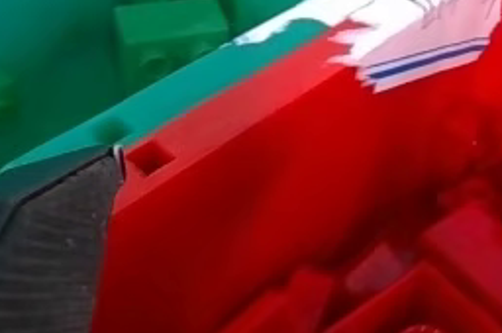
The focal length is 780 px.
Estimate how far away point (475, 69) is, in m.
0.21
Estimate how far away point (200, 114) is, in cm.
14.5
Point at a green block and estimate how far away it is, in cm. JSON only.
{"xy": [163, 36], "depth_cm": 24.0}
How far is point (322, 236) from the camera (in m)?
0.18
